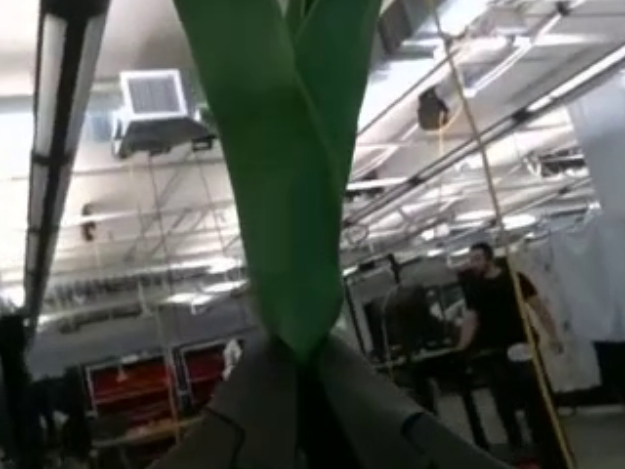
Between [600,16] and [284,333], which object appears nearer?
[284,333]

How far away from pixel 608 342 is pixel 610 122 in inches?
60.38

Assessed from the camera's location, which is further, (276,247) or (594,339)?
(594,339)

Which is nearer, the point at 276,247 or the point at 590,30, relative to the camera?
the point at 276,247

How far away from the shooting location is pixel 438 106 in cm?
454.0

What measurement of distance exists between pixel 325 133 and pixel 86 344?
16.173 feet

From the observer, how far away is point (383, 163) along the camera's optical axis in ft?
16.261

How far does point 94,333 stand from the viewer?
185.07 inches

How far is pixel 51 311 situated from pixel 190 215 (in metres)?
1.358

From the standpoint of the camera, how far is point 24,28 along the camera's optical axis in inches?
117.76

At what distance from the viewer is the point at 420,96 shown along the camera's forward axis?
4.438 m

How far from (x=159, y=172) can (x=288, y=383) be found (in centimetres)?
468.9

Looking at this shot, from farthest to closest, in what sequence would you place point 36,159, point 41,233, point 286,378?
point 41,233
point 36,159
point 286,378

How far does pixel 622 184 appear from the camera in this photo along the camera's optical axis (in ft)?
14.907

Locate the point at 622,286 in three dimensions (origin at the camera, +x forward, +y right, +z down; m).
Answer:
(4.632, 2.117, 0.363)

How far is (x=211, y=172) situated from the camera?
486.4cm

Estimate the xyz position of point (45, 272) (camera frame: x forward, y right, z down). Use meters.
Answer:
(4.504, -1.980, 0.282)

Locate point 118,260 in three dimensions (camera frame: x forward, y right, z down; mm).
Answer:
(4947, -1564, 211)

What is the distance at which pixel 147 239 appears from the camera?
5076mm

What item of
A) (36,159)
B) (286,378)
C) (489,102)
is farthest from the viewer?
(489,102)

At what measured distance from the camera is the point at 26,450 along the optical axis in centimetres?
116.6

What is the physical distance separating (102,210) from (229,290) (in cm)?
120.7

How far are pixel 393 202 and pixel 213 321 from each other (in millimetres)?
1689
